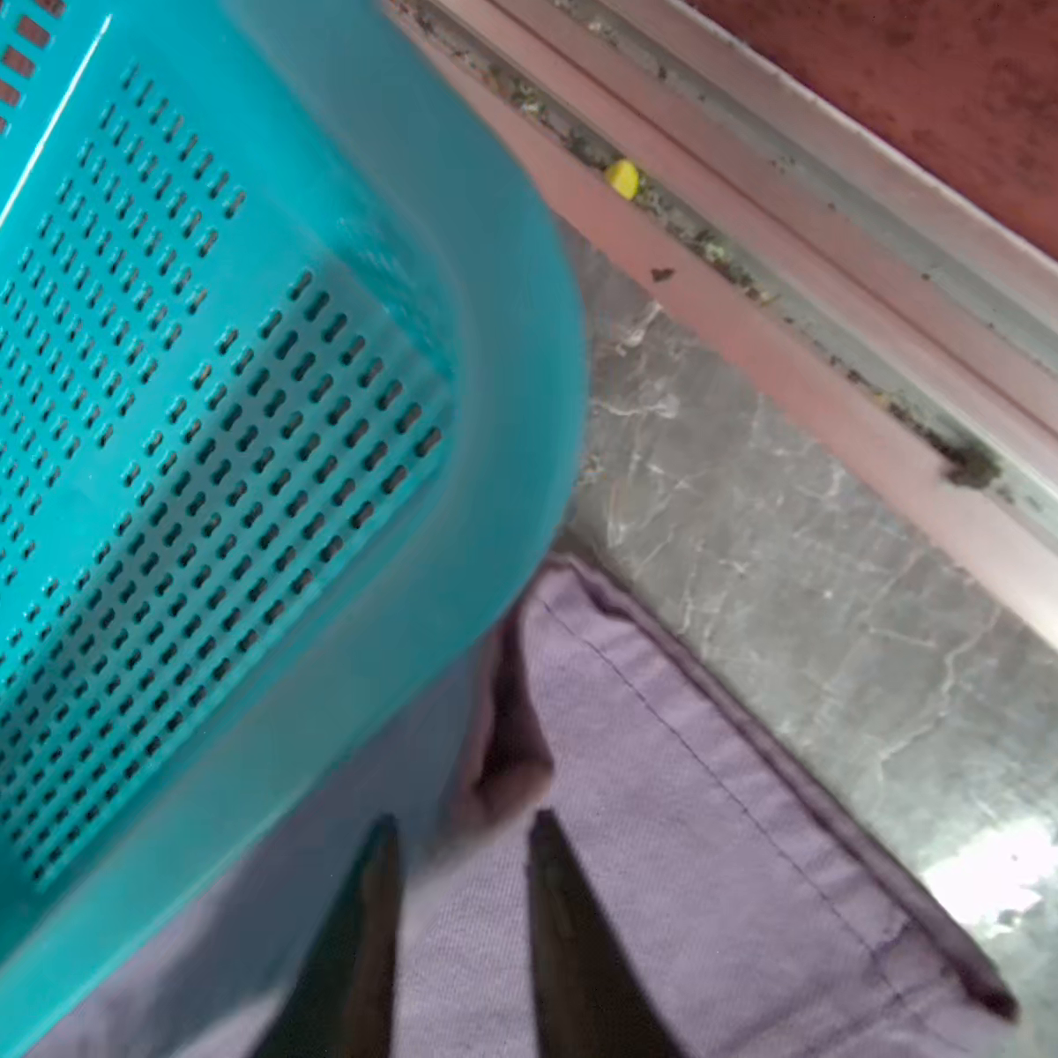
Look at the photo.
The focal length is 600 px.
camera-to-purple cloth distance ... 15.4 centimeters
